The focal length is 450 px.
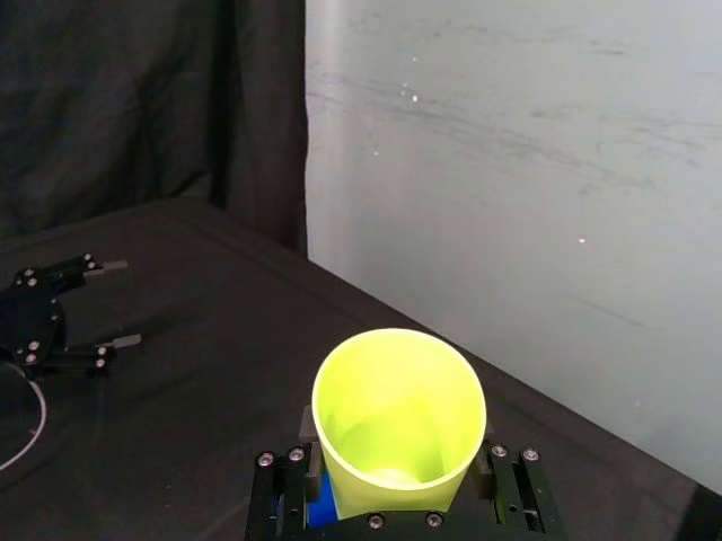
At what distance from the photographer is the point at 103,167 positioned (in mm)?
697

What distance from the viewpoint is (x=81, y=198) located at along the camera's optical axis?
0.70 m

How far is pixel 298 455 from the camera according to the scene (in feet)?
0.50

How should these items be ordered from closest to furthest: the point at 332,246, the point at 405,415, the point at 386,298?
the point at 405,415 → the point at 386,298 → the point at 332,246

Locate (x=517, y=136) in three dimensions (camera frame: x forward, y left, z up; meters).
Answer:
(0.622, -0.213, 0.198)

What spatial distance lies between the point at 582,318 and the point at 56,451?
0.65 m

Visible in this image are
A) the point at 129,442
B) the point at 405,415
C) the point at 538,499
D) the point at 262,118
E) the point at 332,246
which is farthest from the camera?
the point at 332,246

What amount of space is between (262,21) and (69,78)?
0.982ft

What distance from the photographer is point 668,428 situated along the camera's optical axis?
2.007 ft

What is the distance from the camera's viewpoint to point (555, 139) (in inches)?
22.97

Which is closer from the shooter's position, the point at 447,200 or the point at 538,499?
the point at 538,499

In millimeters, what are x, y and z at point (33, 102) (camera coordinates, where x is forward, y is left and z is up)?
(606, 458, 242)

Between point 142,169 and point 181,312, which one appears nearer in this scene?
point 181,312

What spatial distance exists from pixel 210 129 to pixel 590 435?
730mm

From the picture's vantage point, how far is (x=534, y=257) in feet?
2.19

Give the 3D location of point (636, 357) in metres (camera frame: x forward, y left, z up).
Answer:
(0.608, -0.374, -0.111)

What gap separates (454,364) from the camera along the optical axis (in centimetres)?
16.4

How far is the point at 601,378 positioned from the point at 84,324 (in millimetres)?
698

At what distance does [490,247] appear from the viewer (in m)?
0.72

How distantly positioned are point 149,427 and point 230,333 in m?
0.14

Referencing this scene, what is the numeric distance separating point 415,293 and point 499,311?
18.7 centimetres

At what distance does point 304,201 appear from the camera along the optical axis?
0.86 m

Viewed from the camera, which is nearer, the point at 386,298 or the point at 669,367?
the point at 669,367
